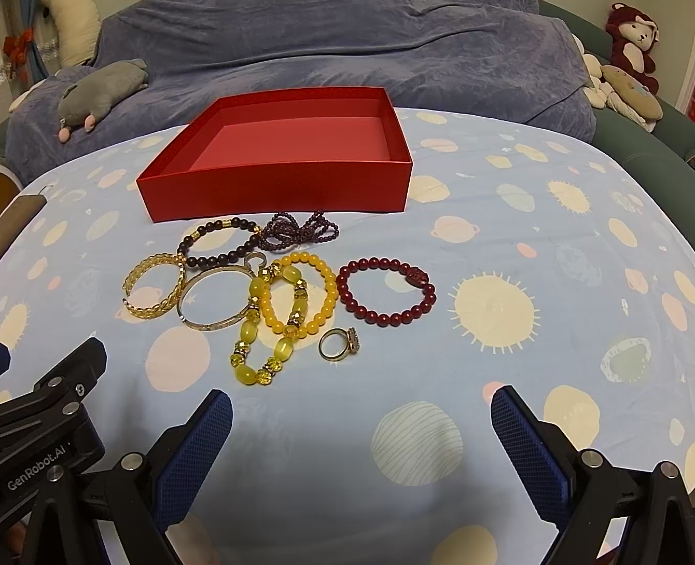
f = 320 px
Q: How far away from the viewer does the shallow open red cardboard box @ 277,195 sit (inches)? Answer in JSON.
A: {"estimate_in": 10.1}
Q: distance from camera to the surface at 315,152 (inches)? Answer in JSON.
A: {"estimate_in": 13.7}
Q: How far off is the surface at 533,165 from whoever took this picture (inches)? Answer in JSON.
A: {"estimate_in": 14.1}
Q: What's the depth to the surface at 359,550 (inches)? Answer in JSON.
A: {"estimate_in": 4.5}
